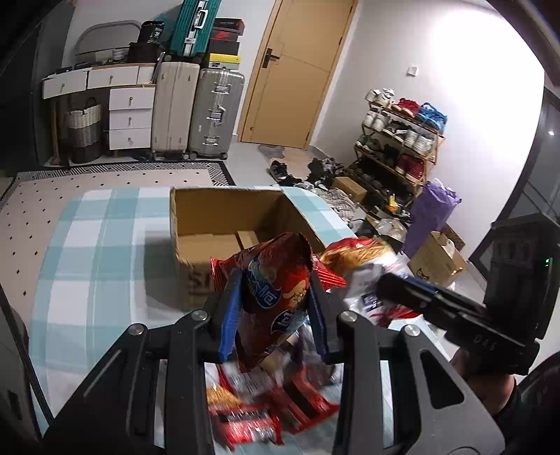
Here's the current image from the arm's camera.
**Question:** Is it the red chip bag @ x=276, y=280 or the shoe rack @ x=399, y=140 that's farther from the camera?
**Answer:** When the red chip bag @ x=276, y=280 and the shoe rack @ x=399, y=140 are compared by camera distance, the farther is the shoe rack.

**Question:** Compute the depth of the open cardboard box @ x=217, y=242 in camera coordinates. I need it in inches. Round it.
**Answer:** From where the picture was taken, the open cardboard box @ x=217, y=242 is about 15 inches away.

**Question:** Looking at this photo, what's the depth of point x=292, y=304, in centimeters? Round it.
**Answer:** Looking through the camera, point x=292, y=304 is about 10 centimeters away.

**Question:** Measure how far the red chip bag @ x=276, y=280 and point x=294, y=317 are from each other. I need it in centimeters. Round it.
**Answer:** The real-world distance between the red chip bag @ x=276, y=280 and point x=294, y=317 is approximately 2 centimeters.

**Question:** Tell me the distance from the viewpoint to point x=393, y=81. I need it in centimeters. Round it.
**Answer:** From the viewpoint of this photo, point x=393, y=81 is 151 centimeters away.

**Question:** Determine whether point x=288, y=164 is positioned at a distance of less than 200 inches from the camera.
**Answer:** Yes

